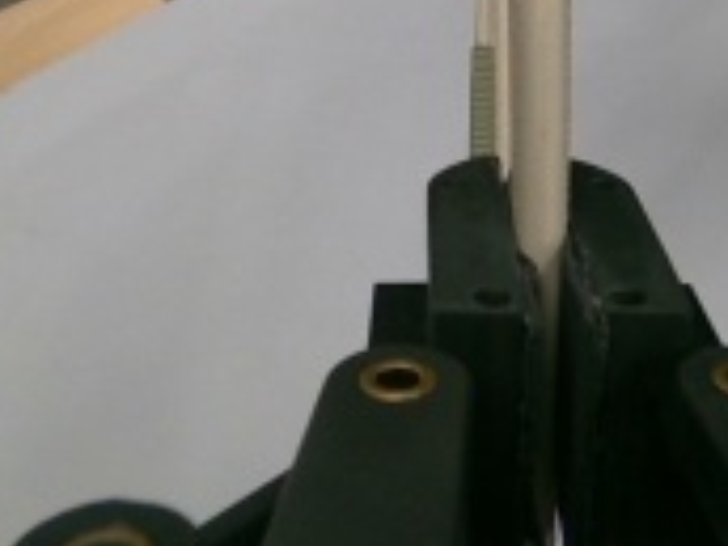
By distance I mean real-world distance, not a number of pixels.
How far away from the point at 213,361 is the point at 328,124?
0.483 feet

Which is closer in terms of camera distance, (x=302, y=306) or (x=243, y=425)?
(x=243, y=425)

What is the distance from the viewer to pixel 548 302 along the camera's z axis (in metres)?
0.091

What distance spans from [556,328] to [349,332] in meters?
0.294

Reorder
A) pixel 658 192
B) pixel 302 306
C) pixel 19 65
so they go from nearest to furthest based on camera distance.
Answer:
pixel 302 306, pixel 658 192, pixel 19 65

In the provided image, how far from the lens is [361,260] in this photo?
16.02 inches

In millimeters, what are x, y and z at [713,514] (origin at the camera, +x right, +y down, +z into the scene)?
(25, 17, 66)

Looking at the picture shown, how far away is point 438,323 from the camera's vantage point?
0.259 feet

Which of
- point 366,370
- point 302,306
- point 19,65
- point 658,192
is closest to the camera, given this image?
point 366,370

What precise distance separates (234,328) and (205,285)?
2.7cm

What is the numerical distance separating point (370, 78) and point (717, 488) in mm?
441

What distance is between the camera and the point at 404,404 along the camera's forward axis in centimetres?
7.1

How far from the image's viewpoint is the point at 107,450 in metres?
0.352

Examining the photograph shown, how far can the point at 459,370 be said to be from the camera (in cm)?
7.4

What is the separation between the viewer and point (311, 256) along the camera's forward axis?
410 millimetres

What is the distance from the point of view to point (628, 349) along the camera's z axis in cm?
7.8

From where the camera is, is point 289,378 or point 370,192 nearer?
point 289,378

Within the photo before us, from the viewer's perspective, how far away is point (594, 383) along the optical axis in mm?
80

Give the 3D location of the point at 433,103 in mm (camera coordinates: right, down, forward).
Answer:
(37, -89, 474)

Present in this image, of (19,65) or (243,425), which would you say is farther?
(19,65)

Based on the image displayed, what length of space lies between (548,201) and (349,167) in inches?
14.13

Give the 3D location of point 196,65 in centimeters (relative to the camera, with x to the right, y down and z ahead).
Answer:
(-9.0, -11.3, 49.8)

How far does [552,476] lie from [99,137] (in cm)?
41.0
